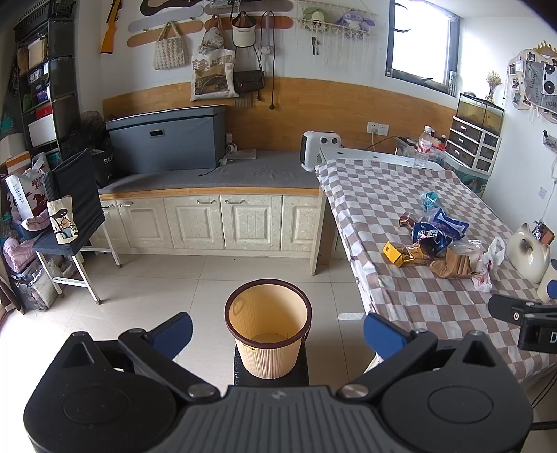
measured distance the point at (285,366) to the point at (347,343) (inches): 20.9
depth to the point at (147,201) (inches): 54.1
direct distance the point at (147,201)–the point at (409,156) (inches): 66.2
